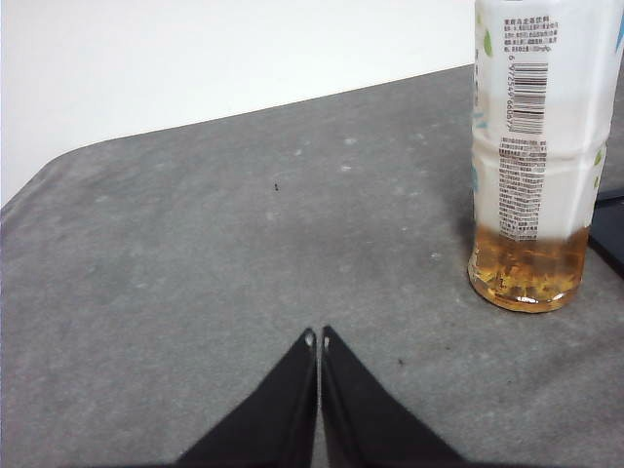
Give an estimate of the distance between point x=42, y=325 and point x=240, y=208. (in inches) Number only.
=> 7.7
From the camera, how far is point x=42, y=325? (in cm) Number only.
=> 34.9
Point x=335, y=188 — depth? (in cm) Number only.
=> 44.7
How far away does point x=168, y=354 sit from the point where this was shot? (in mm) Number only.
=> 298
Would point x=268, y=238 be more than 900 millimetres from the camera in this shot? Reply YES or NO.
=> NO
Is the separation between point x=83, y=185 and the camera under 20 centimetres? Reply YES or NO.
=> NO
